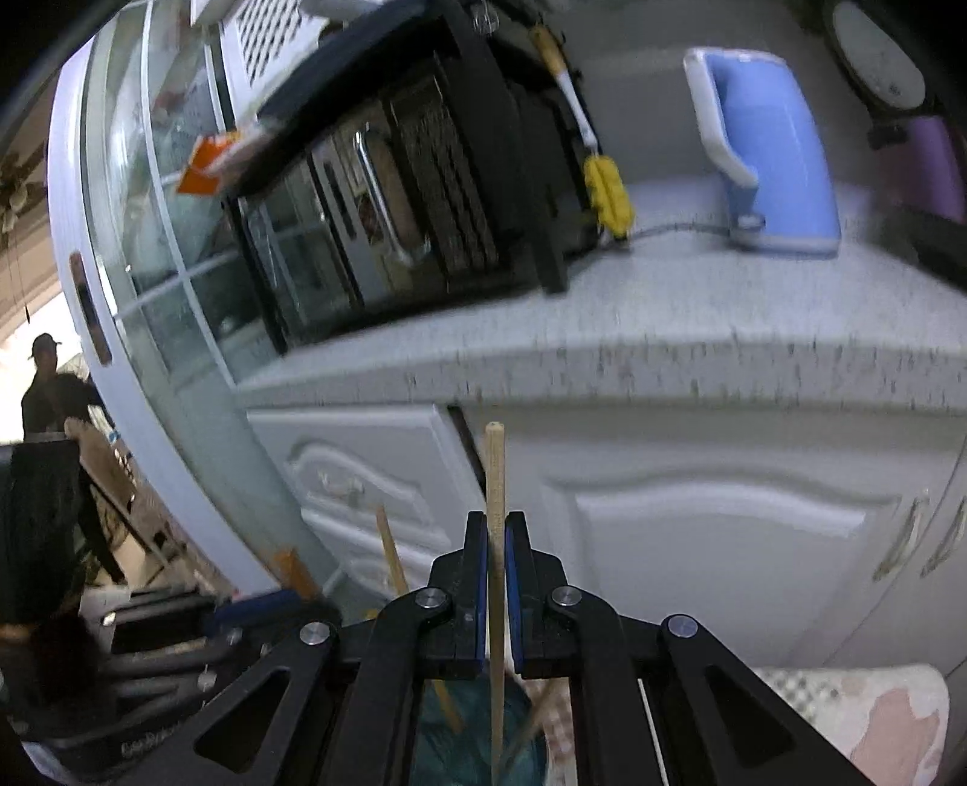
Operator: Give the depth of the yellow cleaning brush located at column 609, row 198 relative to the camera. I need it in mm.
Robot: Roughly 381 mm
